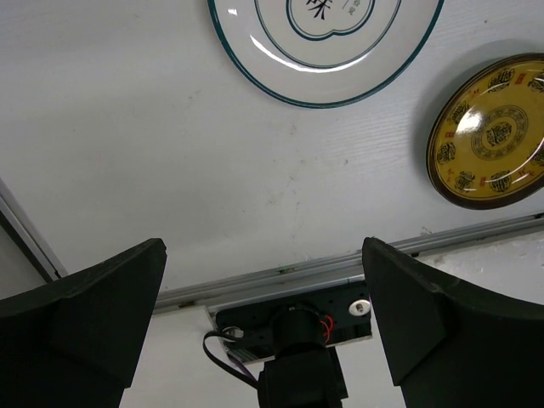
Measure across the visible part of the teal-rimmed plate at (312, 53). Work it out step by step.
True size ~ 15.3 cm
Opposite edges: (228, 53), (416, 53)
Size in the image = 416 - 228 = 188 px
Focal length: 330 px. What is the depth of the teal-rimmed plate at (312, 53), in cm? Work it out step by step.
Depth = focal length * true size / size in the image = 330 * 15.3 / 188 = 26.9 cm
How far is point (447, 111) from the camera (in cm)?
29.4
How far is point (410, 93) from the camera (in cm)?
30.2
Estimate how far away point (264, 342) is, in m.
0.454
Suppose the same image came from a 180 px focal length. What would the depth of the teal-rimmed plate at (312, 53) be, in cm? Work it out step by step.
Depth = focal length * true size / size in the image = 180 * 15.3 / 188 = 14.6 cm
